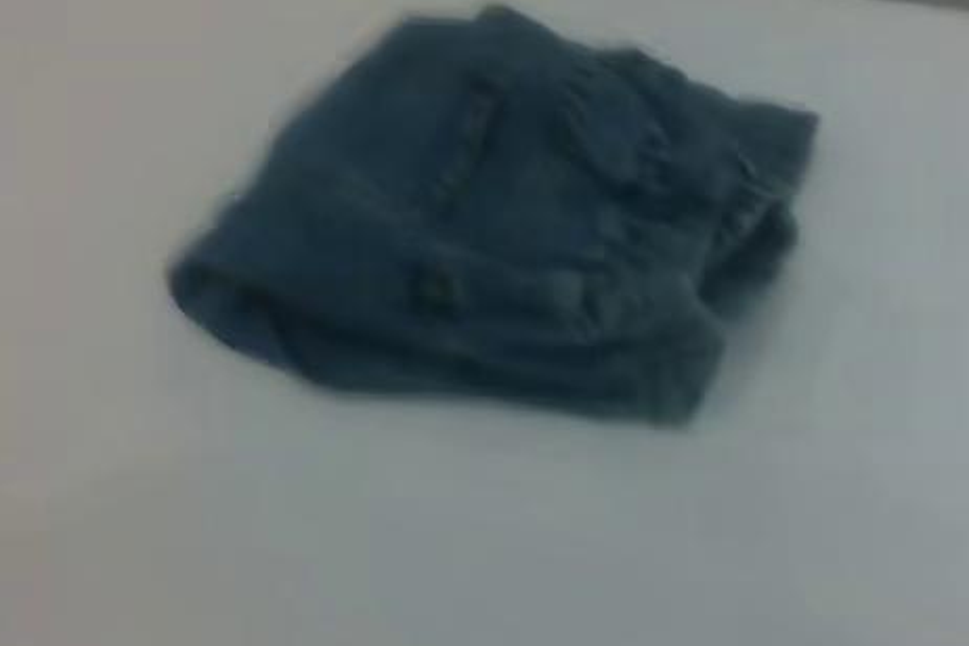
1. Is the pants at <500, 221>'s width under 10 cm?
nope
